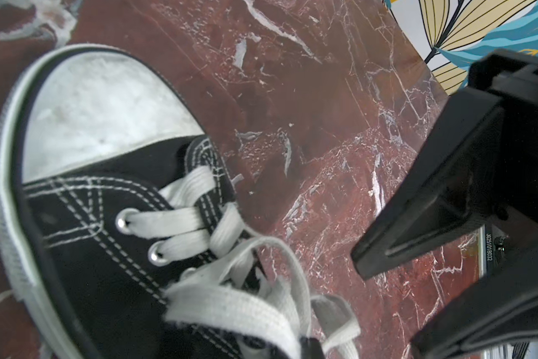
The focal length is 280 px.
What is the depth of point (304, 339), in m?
0.091
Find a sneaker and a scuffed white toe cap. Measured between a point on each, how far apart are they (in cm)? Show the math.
Sneaker: pixel (128, 245), depth ≈ 11.1 cm
Scuffed white toe cap: pixel (106, 108), depth ≈ 11.4 cm
Gap in the image plane ≈ 5.2 cm
Depth gap = 11.4 - 11.1 = 0.3 cm
Total distance = sqrt(gap in the image plane^2 + depth gap^2) = sqrt(5.2^2 + 0.3^2) = 5.2 cm
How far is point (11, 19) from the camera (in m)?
0.140
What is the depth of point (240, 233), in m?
0.119
